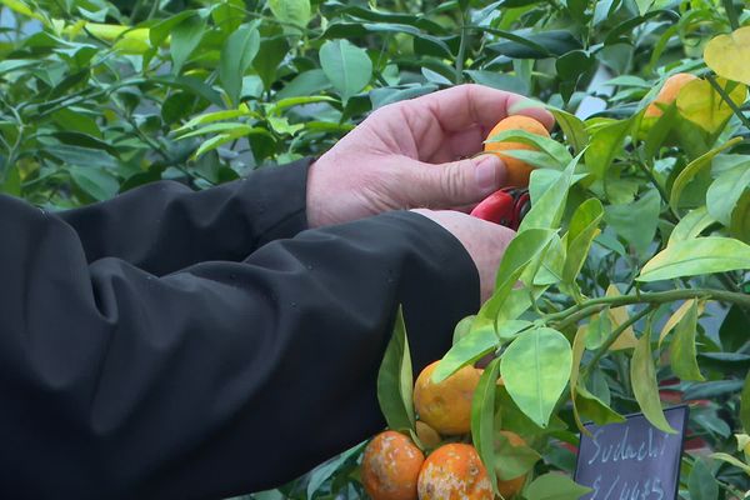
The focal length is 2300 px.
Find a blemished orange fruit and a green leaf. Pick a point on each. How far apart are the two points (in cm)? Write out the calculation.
Blemished orange fruit: pixel (511, 163), depth: about 135.5 cm
Green leaf: pixel (485, 419), depth: about 114.8 cm
Difference in the image plane: about 13.8 cm
Depth difference = 135.5 - 114.8 = 20.7 cm
Straight-line distance = sqrt(difference in the image plane^2 + depth difference^2) = sqrt(13.8^2 + 20.7^2) = 24.9 cm
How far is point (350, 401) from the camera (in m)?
1.27
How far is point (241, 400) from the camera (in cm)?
123.6
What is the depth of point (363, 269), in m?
1.27
